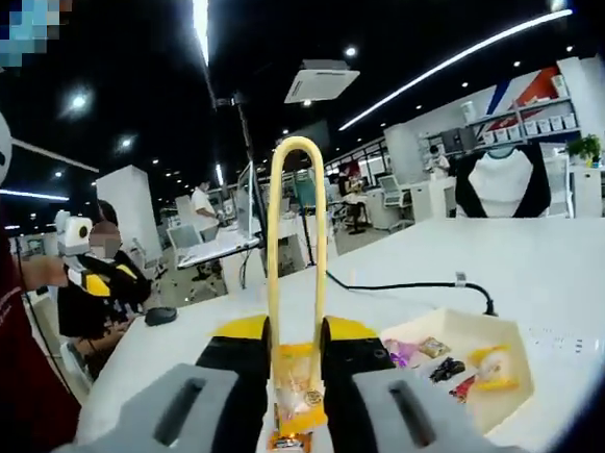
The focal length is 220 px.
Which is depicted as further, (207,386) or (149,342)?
(149,342)

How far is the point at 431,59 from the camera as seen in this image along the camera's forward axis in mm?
2397

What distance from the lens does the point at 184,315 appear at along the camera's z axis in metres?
0.476

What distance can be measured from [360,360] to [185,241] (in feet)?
9.522

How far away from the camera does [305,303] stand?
0.449 m

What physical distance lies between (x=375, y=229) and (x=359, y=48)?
128.02 inches

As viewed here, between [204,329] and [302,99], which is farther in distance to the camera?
[302,99]

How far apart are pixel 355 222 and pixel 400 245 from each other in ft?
12.723

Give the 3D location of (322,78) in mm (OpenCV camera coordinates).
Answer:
(286, -2009, 2492)

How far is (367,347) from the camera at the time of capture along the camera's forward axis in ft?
0.249

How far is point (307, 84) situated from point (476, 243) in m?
2.982

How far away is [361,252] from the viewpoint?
2.294 ft

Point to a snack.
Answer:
[297, 399]

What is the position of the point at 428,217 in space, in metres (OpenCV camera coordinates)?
(1.858, -0.122, 2.853)

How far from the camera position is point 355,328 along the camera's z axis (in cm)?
9.1

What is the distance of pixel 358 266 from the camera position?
59.1cm

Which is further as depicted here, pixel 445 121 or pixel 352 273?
pixel 445 121

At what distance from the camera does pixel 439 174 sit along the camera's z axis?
11.664 ft
